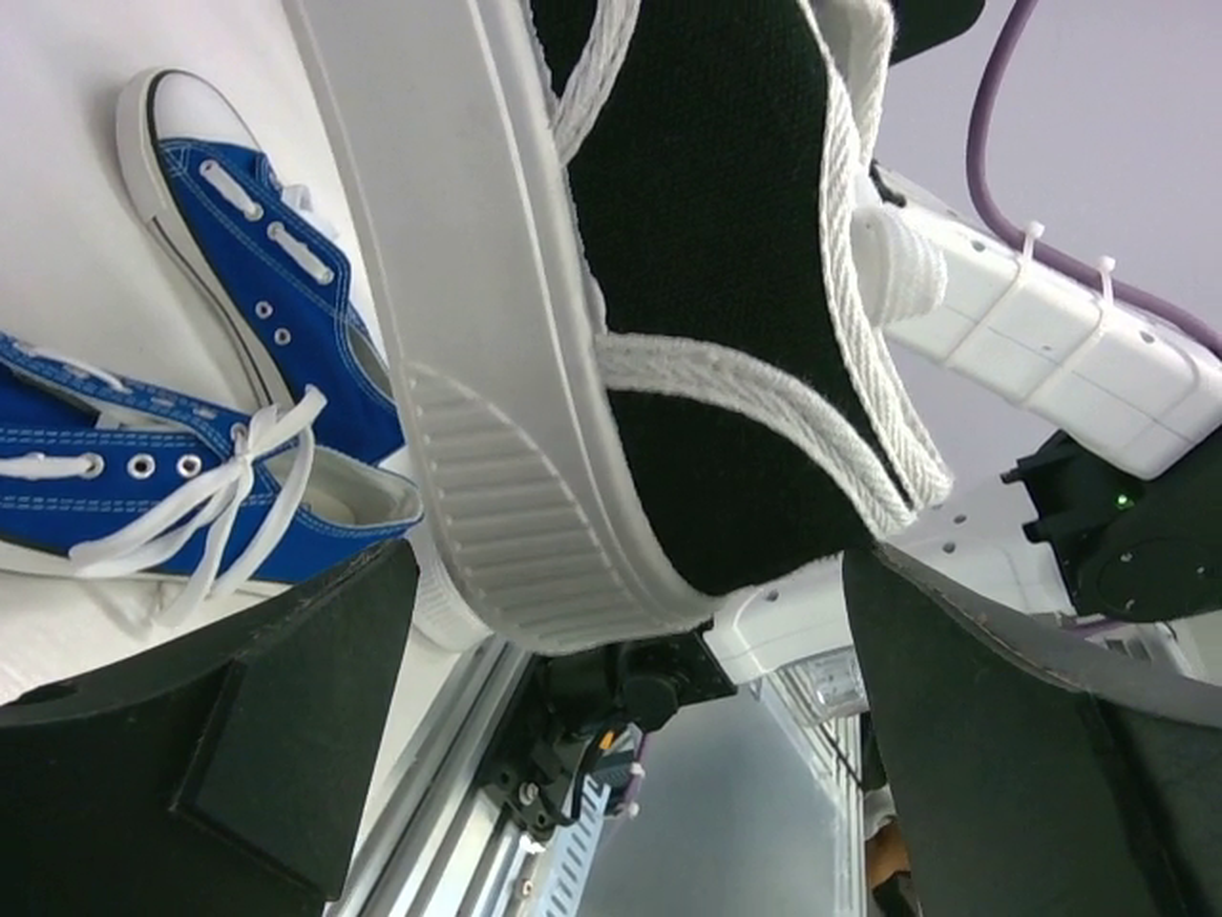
Operator: Does the blue shoe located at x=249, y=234 fail to be nearer the lens than the black-and-white sneaker?
a. yes b. no
Robot: a
Operator: Would the blue shoe have to shift right in the image to move horizontally toward the white sole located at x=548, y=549?
a. yes b. no
Robot: a
Operator: With only rightward moves allowed in the camera's view, which of the white sole or the blue shoe should be moved to close the gap between them?
a. the white sole b. the blue shoe
Robot: b
Operator: Advising a photographer using on-camera flash on two matching objects: which risks being overexposed, the blue shoe or the white sole?
a. the blue shoe b. the white sole
Robot: b
Operator: If a gradient fades the image to black at its top edge, which of the blue shoe or the white sole would be dimmed more?
a. the white sole b. the blue shoe
Robot: b
